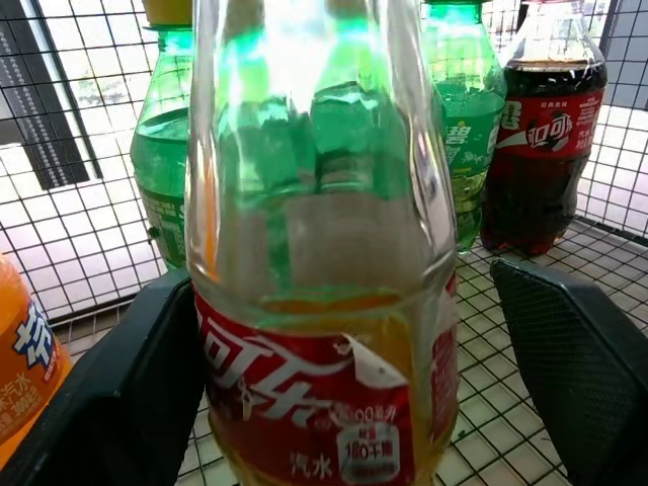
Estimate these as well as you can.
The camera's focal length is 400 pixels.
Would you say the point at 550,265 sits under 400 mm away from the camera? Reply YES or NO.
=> YES.
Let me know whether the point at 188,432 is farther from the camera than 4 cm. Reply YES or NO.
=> YES.
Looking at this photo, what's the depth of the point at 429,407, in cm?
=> 6.6 cm.
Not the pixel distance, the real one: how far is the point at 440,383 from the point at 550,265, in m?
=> 0.228 m.
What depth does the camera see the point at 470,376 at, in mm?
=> 186 mm.
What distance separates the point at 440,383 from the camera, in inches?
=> 2.7 in.
